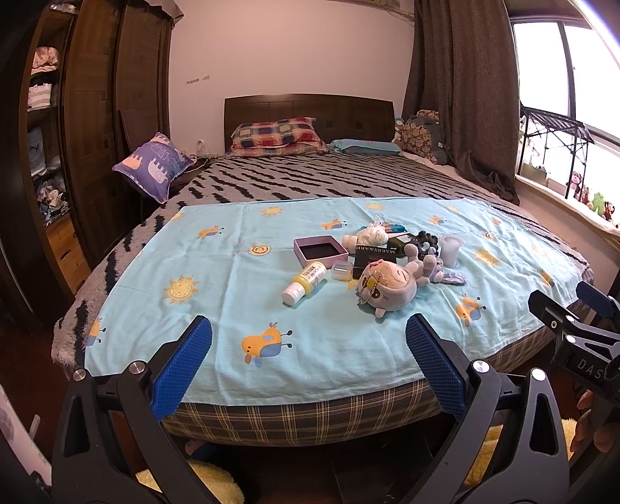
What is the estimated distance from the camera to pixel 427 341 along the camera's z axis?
85 mm

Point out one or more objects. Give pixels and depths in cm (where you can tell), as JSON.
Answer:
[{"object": "yellow squeeze bottle", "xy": [304, 282], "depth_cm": 32.6}, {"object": "small black rectangular box", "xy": [374, 256]}, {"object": "light-blue sheet", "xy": [217, 279], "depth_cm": 36.4}]

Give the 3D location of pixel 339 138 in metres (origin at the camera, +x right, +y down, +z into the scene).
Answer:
(0.245, -0.945, 1.855)

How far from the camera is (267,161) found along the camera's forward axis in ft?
4.613

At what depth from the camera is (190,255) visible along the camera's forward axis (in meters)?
0.427

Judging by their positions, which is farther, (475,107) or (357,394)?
(475,107)

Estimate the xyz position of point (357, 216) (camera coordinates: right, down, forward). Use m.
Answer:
(0.118, -0.086, 0.593)

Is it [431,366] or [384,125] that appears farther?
[384,125]

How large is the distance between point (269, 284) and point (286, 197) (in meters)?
0.438

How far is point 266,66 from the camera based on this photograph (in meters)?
1.544

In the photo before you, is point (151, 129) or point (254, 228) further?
point (151, 129)

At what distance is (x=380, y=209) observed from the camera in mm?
630

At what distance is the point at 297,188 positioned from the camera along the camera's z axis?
32.69 inches

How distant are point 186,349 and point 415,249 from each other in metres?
0.340

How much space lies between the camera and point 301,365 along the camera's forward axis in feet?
0.790

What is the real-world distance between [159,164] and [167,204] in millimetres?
683

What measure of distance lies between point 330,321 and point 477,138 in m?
1.507

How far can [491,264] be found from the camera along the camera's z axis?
1.225 ft
